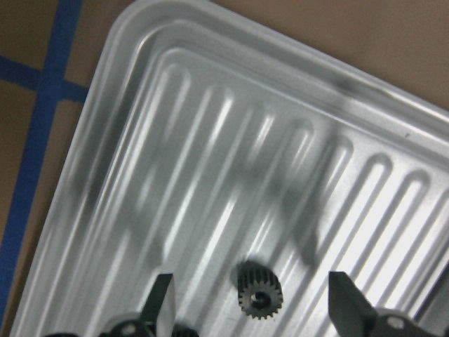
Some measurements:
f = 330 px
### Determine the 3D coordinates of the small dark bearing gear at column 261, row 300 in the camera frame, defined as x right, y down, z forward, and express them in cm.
(1.8, 6.4, 15.9)

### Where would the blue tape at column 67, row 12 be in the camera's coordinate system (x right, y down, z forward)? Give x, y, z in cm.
(-6.9, -6.8, 14.1)

